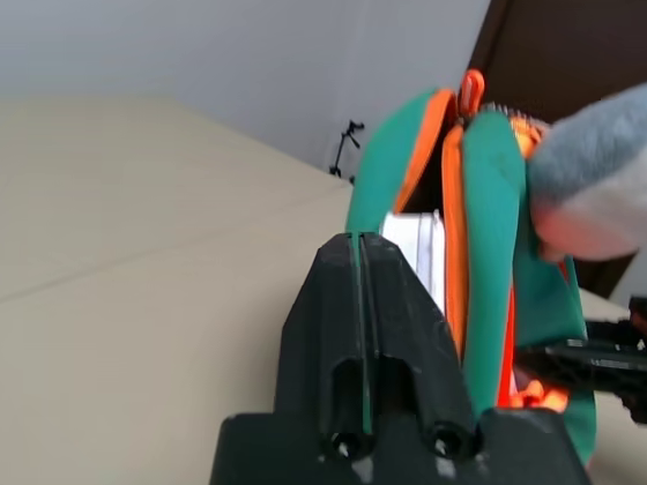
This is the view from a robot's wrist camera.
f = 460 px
### Note to self: check how much farther the point at (317,65) is from the camera than the point at (467,357).
196.0 centimeters

### Note to self: check how much farther the point at (29,170) is from the camera than the pencil case at (414,244).
38.1 centimeters

### Note to self: check how much farther the point at (629,344) is from the camera than the point at (460,426).
20.0 centimeters

### Note to self: check how much farther the point at (611,44) is from the camera than the point at (499,184).
165.2 centimeters

### Roughly how far is the point at (499,184) from the pencil case at (414,244) in the actual scene?
4.4 centimeters

